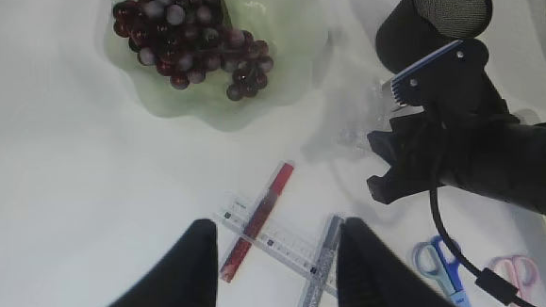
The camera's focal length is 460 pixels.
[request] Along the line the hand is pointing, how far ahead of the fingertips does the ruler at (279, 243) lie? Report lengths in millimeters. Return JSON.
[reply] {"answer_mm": 293}
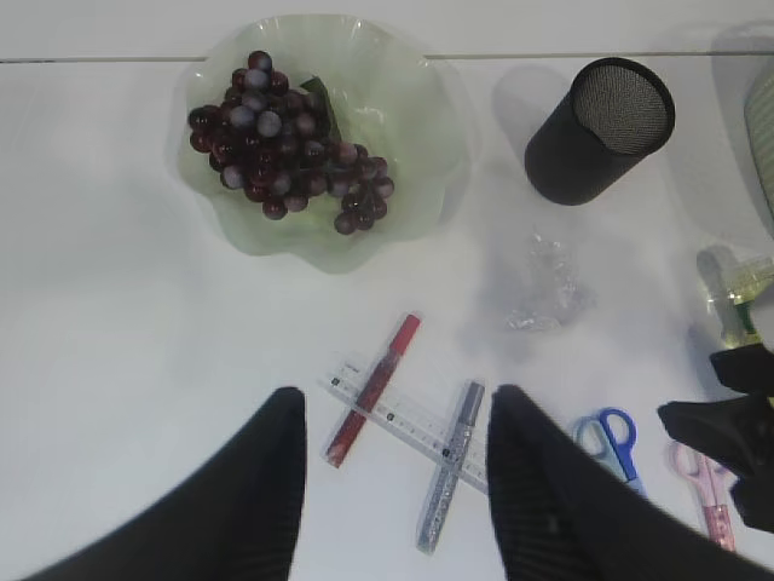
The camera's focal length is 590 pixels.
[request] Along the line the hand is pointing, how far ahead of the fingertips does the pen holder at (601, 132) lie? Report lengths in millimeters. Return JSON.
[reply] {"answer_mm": 397}
